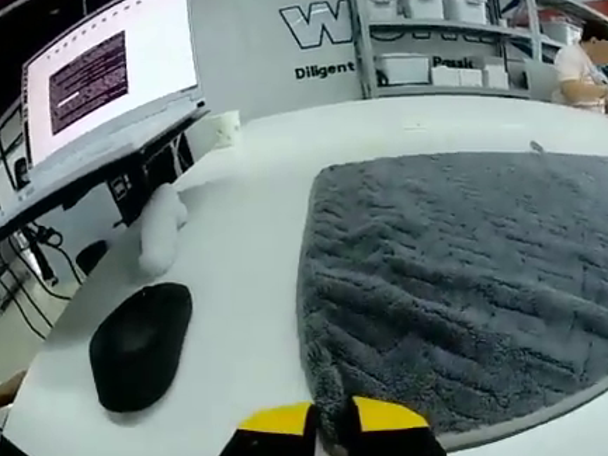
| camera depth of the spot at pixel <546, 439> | 63 mm |
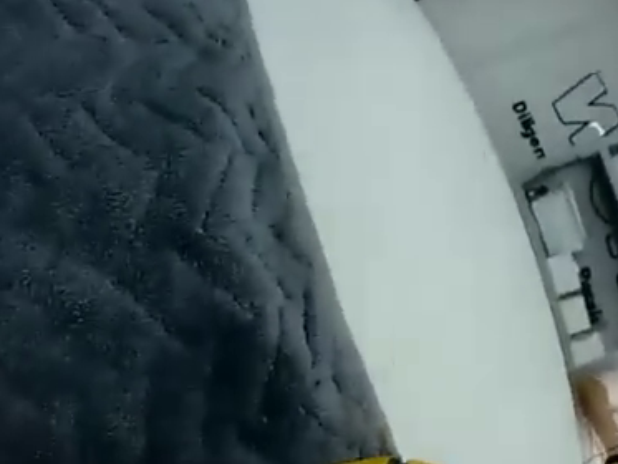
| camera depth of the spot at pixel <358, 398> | 106 mm |
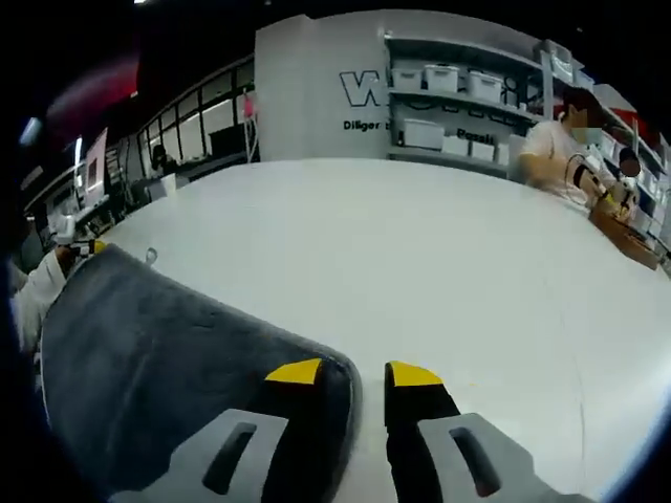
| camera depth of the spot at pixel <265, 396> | 66 mm |
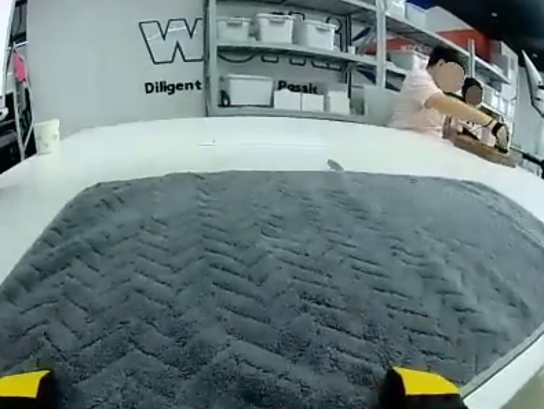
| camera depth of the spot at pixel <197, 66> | 2524 mm |
